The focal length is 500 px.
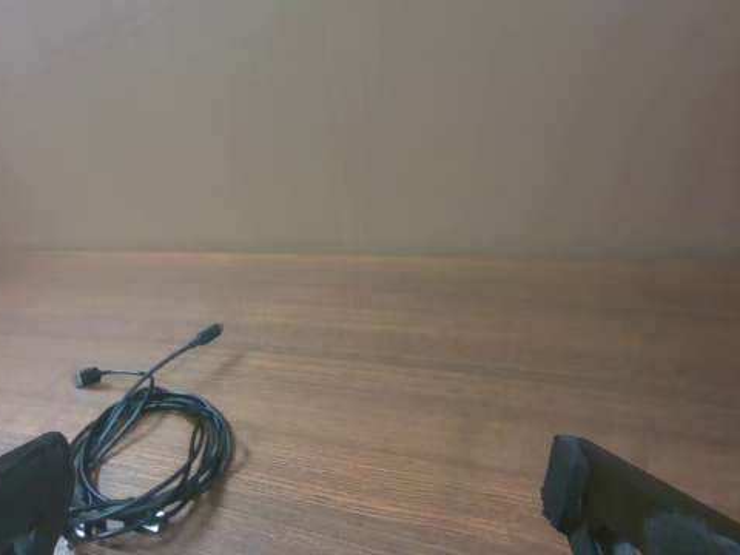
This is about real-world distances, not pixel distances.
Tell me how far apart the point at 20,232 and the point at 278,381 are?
25.79 inches

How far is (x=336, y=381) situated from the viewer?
421 mm

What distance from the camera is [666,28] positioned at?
0.49 meters

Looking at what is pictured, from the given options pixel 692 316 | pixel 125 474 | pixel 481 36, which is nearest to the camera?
pixel 125 474

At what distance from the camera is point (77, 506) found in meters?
0.31

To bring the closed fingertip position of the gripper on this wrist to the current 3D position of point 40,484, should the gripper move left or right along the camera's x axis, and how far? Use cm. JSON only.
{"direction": "left", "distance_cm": 4.5}

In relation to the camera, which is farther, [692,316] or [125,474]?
[692,316]

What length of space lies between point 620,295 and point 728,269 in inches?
5.09

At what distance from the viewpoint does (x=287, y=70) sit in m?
0.58

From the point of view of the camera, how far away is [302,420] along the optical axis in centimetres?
37.9

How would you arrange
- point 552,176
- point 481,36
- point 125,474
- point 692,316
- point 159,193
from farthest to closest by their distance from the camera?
point 159,193 → point 552,176 → point 481,36 → point 692,316 → point 125,474

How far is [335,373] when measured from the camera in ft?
1.41

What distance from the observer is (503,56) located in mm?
532

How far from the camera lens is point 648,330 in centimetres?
46.0

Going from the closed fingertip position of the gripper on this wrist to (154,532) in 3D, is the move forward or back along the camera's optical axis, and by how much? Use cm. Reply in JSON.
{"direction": "forward", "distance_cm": 19.9}

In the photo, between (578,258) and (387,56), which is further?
(578,258)

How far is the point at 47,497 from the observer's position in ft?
0.26

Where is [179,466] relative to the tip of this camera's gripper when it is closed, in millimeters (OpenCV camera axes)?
(-125, 100, 247)

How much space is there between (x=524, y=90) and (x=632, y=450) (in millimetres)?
370

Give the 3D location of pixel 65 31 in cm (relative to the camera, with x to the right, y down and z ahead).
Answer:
(-40.0, -32.4, 61.3)

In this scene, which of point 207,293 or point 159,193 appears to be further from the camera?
point 159,193

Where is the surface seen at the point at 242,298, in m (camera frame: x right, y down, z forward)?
(-0.148, 0.024, 0.570)

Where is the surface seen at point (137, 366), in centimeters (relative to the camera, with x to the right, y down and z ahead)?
(-22.2, 8.5, 45.7)

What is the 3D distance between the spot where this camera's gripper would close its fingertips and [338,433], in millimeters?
281

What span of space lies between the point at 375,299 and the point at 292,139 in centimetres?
23.5

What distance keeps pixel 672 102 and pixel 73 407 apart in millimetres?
632

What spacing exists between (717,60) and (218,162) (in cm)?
55.2
